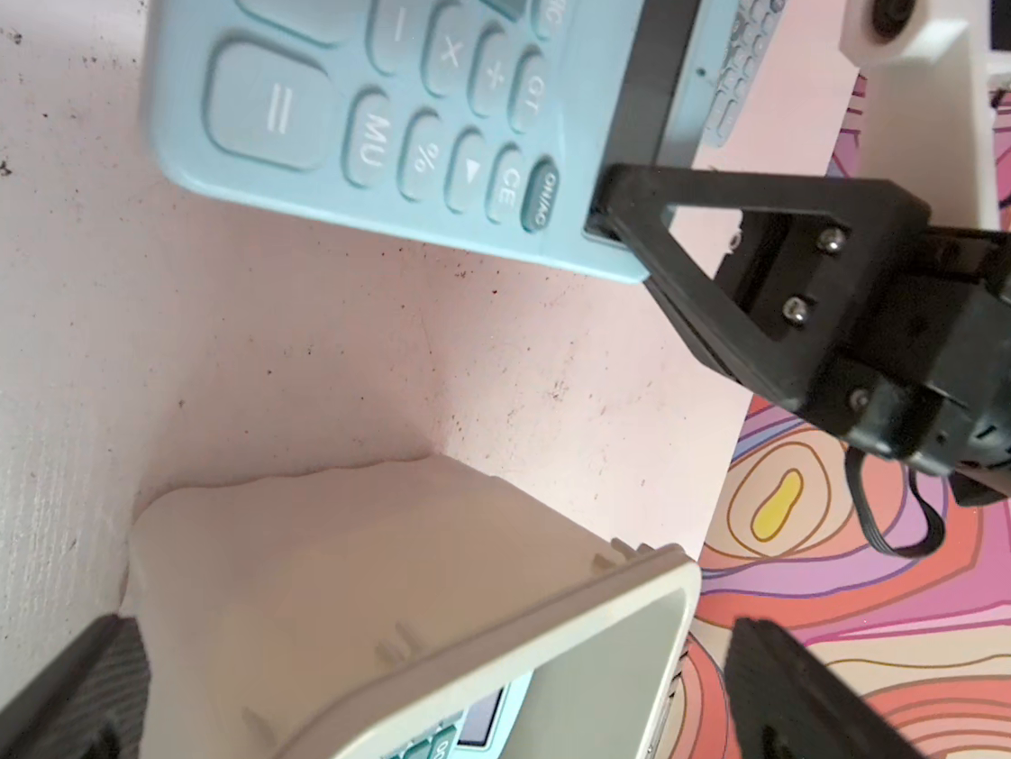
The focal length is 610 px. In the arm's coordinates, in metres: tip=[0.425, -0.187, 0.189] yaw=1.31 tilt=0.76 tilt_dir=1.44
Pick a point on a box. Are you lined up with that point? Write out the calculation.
Box: at (349, 577)
Going straight down, the gripper lands at: (130, 328)
Offset right in the image: about 0.029 m
Offset up in the image: about -0.066 m
Image right, in the arm's axes = (cos(yaw), sin(yaw)) = (cos(1.31), sin(1.31)) = (0.258, 0.966)
Image up, in the arm's axes = (-sin(yaw), cos(yaw)) = (-0.966, 0.258)
Move = offset right * image right + offset up * image up = 0.029 * (0.258, 0.966) + (-0.066) * (-0.966, 0.258) = (0.071, 0.011) m
Target = tip + move = (0.425, -0.187) + (0.071, 0.011) = (0.496, -0.176) m
Distance to move = sqrt(0.071^2 + 0.011^2) = 0.072 m
Lined up (within 0.02 m)? 0.072 >= 0.02, so no
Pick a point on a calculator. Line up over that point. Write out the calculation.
Calculator: at (396, 16)
Going straight down, the gripper lands at: (130, 328)
Offset right in the image: about 0.030 m
Offset up in the image: about 0.089 m
Image right, in the arm's axes = (cos(yaw), sin(yaw)) = (cos(1.31), sin(1.31)) = (0.258, 0.966)
Image up, in the arm's axes = (-sin(yaw), cos(yaw)) = (-0.966, 0.258)
Move = offset right * image right + offset up * image up = 0.030 * (0.258, 0.966) + 0.089 * (-0.966, 0.258) = (-0.078, 0.052) m
Target = tip + move = (0.425, -0.187) + (-0.078, 0.052) = (0.347, -0.135) m
Distance to move = sqrt((-0.078)^2 + 0.052^2) = 0.094 m
Lined up to begin with (within 0.02 m)? 0.094 >= 0.02, so no
